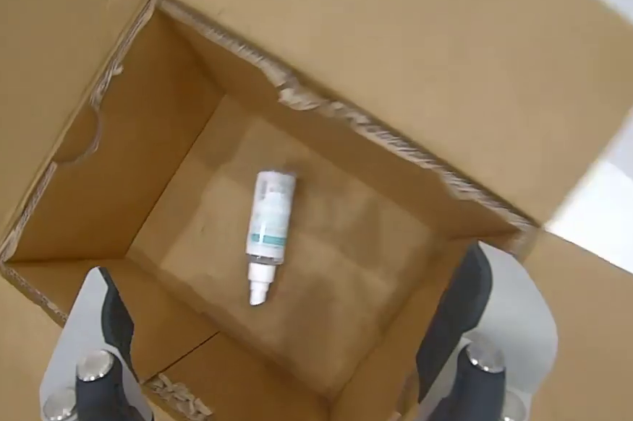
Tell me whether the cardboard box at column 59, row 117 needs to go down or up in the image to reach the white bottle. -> down
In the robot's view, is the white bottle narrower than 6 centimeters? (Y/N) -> Y
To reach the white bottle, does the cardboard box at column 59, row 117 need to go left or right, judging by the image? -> right
